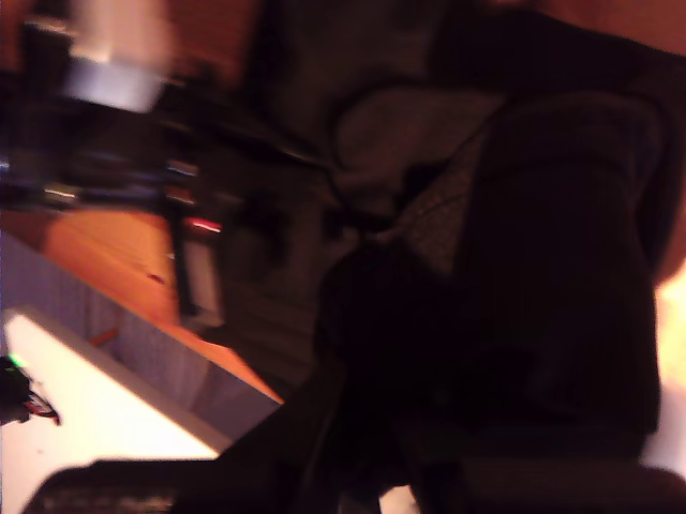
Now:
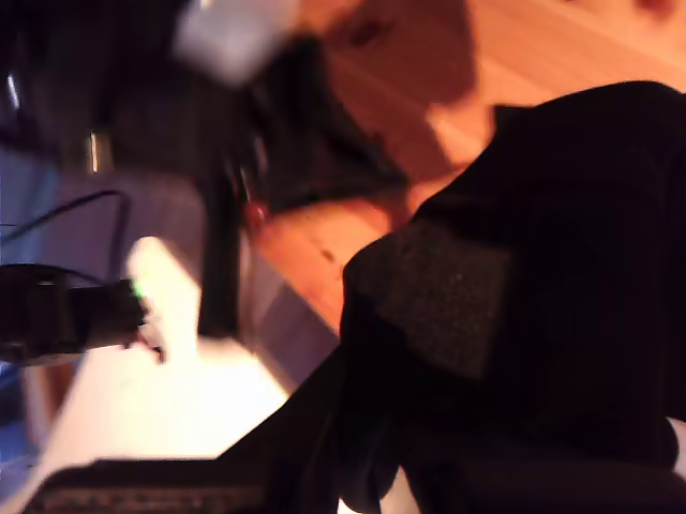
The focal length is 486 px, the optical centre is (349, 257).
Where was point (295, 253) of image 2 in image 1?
[131, 284]
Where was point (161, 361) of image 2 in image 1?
[59, 424]
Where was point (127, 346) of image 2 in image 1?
[26, 418]
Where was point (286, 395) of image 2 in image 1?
[169, 419]
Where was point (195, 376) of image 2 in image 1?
[90, 427]
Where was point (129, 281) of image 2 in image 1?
[6, 356]
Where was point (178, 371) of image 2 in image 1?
[80, 428]
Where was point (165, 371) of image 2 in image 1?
[68, 432]
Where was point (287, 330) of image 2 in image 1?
[151, 358]
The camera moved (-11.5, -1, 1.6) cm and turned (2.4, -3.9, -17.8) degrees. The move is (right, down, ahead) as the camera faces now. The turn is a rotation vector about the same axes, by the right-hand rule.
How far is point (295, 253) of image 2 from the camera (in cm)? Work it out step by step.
Match in image 1: (131, 284)
Lens distortion: small
Without the rotation = (131, 284) rotated by (-2.4, 3.9, 17.8) degrees = (168, 242)
Parallax in x = 168 − 295 = -127 px
Pixels from centre = 168 − 349 = -181 px
Depth = (focal length × move right − pixels from centre × move ahead) / parallax = (486 × (-11.5) − (-181) × 1.6) / (-127) = (-5589 − (-289.6)) / (-127) = -5299.4 / (-127) = 41.7 cm
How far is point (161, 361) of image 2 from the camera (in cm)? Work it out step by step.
Match in image 1: (59, 424)
Lens distortion: small
Without the rotation = (59, 424) rotated by (-2.4, 3.9, 17.8) degrees = (60, 350)
Parallax in x = 60 − 161 = -101 px
Pixels from centre = 60 − 349 = -289 px
Depth = (focal length × move right − pixels from centre × move ahead) / parallax = (486 × (-11.5) − (-289) × 1.6) / (-101) = (-5589 − (-462.4)) / (-101) = -5126.6 / (-101) = 50.8 cm
